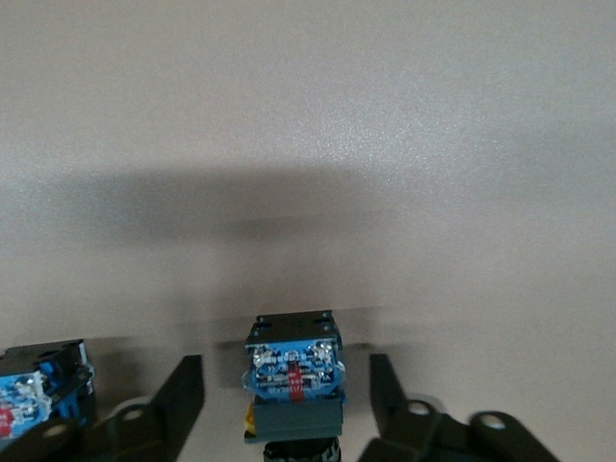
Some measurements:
From the viewpoint of this photo, point (55, 255) is 0.154m away.
From the viewpoint of this photo, point (572, 184) is 0.150m away.
Point (268, 39) is at a depth of 0.142m.
